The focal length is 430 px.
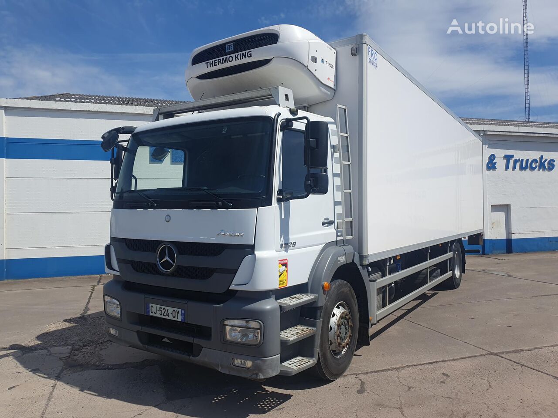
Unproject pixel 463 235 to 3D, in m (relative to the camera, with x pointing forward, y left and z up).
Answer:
(9.16, -3.89, -0.57)

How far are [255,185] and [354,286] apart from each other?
1.92 m

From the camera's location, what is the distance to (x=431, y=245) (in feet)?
23.3

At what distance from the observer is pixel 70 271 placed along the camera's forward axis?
10.6 m

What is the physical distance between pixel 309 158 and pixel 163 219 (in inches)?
56.0

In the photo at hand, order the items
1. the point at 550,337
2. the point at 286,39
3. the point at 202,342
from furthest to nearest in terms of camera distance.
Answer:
the point at 550,337 > the point at 286,39 > the point at 202,342

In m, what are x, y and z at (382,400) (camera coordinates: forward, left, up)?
(4.00, -0.95, -1.77)

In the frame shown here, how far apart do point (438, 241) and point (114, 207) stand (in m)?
5.22

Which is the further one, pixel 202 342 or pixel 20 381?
pixel 20 381

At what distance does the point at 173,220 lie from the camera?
384 centimetres

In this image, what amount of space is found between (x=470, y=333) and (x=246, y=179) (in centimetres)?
436

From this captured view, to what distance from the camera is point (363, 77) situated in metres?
4.56

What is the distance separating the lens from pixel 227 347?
352 cm

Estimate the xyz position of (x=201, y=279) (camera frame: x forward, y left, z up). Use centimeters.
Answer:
(369, 66, -60)

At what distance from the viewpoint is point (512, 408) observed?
3855mm

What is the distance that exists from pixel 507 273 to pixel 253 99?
993cm

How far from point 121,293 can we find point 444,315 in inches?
209

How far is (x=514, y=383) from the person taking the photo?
439cm

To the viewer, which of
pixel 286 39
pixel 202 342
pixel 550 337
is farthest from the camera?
pixel 550 337

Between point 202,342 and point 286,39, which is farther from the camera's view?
point 286,39

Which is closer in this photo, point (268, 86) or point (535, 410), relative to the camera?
point (535, 410)

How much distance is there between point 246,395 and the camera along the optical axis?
161 inches

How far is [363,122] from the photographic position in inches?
180
